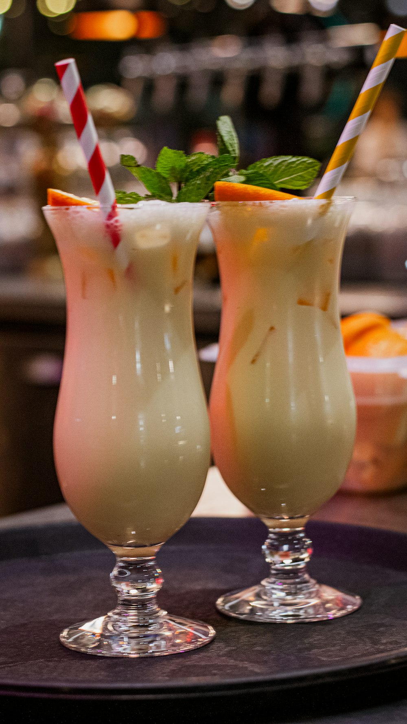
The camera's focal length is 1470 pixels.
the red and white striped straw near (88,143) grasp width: 8 millimetres
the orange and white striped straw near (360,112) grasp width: 9 millimetres
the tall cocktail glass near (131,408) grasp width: 68 millimetres
